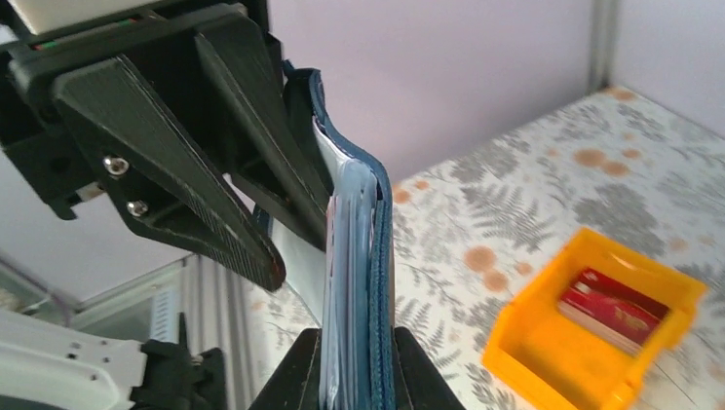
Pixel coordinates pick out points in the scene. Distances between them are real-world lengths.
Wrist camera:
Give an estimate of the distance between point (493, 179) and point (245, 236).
About 592 millimetres apart.

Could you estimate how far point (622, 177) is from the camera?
About 586 millimetres from the camera.

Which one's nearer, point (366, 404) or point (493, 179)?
Point (366, 404) is the nearer one.

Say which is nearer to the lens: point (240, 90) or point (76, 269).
Point (240, 90) is in front.

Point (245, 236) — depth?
Its depth is about 110 millimetres.

